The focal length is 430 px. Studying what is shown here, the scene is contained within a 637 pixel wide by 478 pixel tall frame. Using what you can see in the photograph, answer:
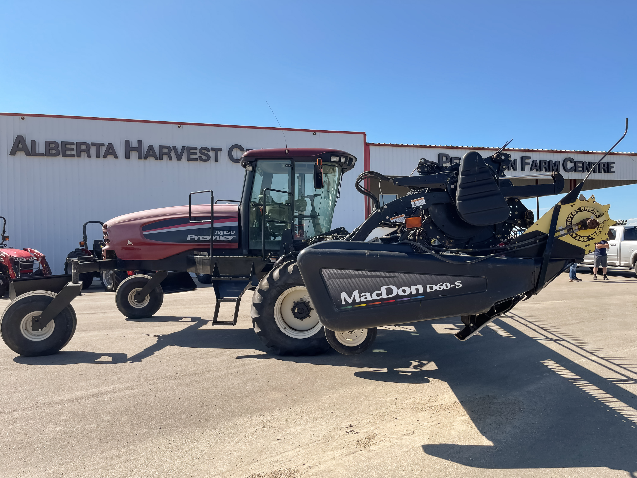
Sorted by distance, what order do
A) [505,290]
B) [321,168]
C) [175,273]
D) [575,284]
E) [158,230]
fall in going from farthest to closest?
[575,284]
[175,273]
[158,230]
[321,168]
[505,290]

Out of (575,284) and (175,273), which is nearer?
(175,273)

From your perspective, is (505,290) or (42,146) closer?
(505,290)

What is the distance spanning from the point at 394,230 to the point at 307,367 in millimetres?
1978

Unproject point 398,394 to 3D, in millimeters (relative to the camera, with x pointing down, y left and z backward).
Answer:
(1484, -766, -4102)

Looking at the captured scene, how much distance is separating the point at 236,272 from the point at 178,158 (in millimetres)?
12906

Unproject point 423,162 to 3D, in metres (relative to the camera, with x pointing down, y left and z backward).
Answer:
(-0.84, -1.15, -4.71)

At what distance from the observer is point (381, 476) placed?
268cm

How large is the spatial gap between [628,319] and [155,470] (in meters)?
7.98

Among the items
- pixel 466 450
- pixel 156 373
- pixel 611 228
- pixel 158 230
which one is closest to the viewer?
pixel 466 450

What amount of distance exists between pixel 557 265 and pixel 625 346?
2.83 meters

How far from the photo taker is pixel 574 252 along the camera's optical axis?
396cm

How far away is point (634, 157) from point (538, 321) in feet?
76.3

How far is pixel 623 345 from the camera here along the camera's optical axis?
575 cm

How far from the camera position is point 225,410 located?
3.71 metres

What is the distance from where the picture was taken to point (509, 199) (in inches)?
185

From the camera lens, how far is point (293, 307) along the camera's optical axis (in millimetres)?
5375

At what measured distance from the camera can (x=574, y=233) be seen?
3930 mm

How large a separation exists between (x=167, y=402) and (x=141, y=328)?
11.5ft

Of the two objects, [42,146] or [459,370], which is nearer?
[459,370]

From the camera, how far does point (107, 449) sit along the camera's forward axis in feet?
9.94

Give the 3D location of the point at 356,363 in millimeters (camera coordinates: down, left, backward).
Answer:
(1474, -443, -5059)

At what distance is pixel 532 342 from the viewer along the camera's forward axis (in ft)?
19.7
